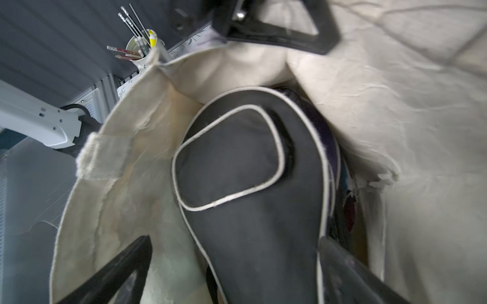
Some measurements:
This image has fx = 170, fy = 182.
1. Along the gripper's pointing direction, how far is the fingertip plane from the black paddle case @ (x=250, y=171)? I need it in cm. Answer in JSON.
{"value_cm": 7.4}
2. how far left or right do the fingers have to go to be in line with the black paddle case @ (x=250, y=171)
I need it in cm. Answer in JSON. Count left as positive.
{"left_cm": -1.2}
